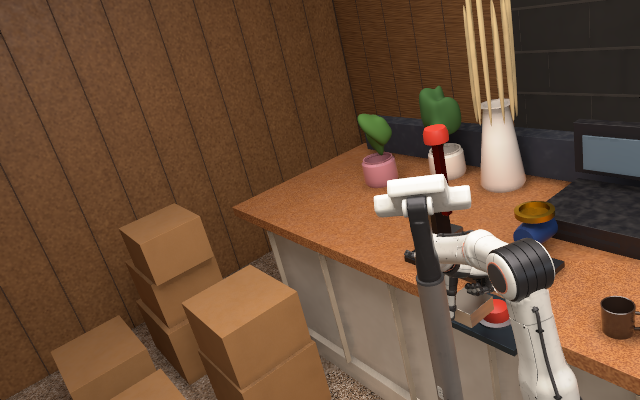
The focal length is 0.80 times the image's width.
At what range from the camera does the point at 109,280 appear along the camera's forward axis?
382.0cm

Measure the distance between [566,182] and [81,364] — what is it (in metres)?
2.852

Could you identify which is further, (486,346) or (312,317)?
(312,317)

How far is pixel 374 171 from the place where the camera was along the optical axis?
2.890 metres

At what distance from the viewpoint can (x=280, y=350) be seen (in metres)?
2.605

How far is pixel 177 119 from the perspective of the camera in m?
3.903

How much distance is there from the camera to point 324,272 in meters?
2.656

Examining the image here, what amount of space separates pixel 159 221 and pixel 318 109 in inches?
80.47

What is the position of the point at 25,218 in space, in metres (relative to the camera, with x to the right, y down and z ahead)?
(-1.943, 0.122, 3.410)

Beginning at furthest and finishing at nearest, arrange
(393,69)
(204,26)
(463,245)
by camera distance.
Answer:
(393,69) → (204,26) → (463,245)

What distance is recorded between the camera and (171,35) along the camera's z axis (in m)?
3.760

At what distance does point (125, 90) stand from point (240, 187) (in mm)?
1194

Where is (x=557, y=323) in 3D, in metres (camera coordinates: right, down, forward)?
(0.750, 0.390, 1.632)

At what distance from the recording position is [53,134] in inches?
134.54

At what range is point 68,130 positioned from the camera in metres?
3.467

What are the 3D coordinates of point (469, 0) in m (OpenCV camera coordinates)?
(0.646, -0.863, 2.235)

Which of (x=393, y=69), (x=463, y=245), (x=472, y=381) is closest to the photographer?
(x=463, y=245)

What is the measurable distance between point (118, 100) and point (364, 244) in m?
2.231

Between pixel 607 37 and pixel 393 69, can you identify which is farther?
pixel 393 69

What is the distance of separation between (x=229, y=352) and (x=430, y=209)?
178.9cm

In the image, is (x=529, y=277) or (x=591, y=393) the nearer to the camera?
(x=529, y=277)

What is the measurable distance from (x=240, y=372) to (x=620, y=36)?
269.2cm

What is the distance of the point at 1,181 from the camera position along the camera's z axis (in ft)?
10.790
